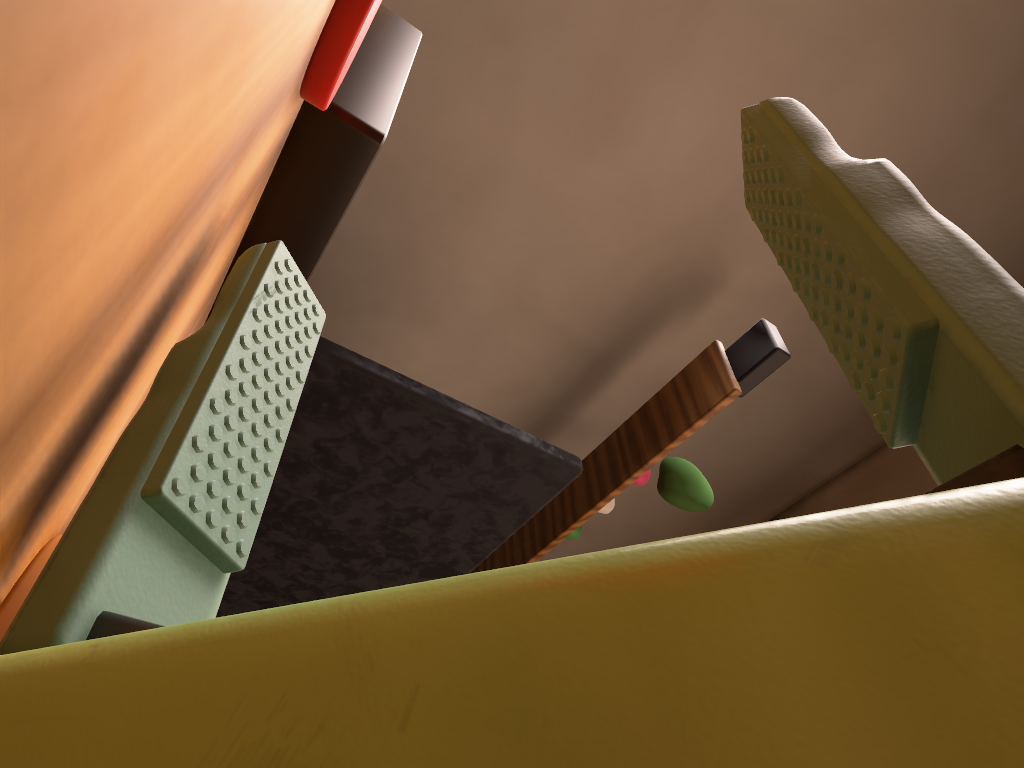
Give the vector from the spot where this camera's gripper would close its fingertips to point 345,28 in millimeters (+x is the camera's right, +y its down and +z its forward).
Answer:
(-41, -53, 20)

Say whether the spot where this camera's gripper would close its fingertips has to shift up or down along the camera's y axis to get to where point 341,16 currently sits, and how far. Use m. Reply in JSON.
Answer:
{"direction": "up", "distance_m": 0.055}

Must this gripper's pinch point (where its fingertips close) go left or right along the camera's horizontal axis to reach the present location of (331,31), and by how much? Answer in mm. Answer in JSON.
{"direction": "left", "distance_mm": 45}

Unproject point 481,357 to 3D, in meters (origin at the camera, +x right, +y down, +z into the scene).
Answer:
(-0.101, -0.088, 2.154)

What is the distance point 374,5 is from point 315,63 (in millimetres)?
22

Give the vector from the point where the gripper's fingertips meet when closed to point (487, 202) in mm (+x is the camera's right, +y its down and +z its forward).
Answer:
(-67, -463, 1647)

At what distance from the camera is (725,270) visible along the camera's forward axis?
6.368 feet

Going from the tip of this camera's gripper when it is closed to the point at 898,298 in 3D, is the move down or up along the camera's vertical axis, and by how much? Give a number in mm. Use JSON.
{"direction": "down", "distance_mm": 25}

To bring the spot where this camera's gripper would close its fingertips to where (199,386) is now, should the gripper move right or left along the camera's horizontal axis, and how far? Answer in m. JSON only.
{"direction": "left", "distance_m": 0.052}

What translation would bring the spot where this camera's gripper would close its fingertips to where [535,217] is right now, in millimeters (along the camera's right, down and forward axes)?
(66, -430, 1678)

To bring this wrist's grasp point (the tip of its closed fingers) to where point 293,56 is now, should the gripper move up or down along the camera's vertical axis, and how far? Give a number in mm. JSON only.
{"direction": "up", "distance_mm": 31}

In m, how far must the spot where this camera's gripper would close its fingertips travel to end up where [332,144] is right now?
0.109

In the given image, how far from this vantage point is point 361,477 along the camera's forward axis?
55.59 inches

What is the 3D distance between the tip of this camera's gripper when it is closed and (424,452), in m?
1.246

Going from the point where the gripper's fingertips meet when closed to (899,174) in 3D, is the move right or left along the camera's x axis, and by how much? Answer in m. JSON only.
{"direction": "right", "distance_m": 0.057}

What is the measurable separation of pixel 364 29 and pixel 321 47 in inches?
0.92

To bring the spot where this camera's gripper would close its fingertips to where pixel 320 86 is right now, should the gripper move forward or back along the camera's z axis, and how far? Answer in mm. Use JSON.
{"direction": "forward", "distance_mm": 33}

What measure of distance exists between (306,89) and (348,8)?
1.06 inches

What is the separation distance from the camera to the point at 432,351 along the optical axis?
213.5cm

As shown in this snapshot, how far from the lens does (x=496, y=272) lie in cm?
193.7
